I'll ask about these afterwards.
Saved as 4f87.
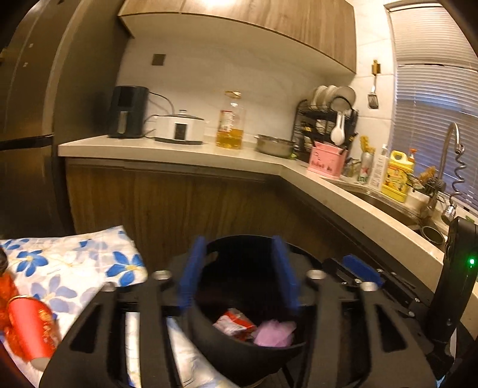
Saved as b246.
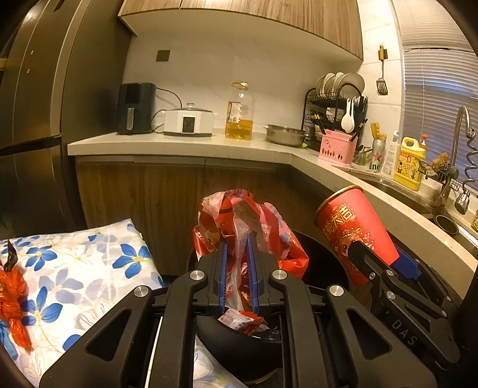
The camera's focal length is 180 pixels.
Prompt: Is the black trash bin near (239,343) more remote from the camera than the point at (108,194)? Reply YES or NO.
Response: NO.

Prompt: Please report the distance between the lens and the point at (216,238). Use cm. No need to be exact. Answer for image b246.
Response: 13

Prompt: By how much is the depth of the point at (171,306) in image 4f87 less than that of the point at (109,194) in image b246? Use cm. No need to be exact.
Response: 61

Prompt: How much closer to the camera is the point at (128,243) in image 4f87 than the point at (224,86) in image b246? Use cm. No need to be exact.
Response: 71

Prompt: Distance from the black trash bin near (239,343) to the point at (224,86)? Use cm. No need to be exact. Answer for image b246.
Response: 128

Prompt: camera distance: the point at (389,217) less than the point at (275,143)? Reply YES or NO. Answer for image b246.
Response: YES.

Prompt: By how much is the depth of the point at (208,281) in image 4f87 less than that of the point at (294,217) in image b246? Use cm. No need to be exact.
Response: 40

